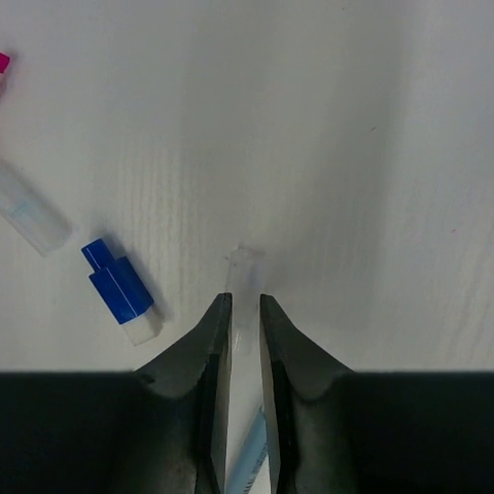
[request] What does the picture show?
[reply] A dark gripper is positioned over a few small plastic-looking items on a pale surface.
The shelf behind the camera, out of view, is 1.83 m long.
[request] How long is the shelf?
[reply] The shelf is 1.83 m long.
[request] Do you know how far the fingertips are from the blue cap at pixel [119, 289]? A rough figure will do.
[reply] 0.05 meters
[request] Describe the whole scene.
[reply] A dark two-fingered gripper reaches in from the bottom over a pale, whitish surface. A clear, tube-like object lies by its fingertips, with a blue and white piece and another translucent item to the left. A light blue object shows at the bottom, and a bit of pink is visible at the left edge.
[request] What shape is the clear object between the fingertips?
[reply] Cylindrical
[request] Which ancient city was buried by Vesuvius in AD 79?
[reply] Pompeii was buried by the eruption of Vesuvius in AD 79.
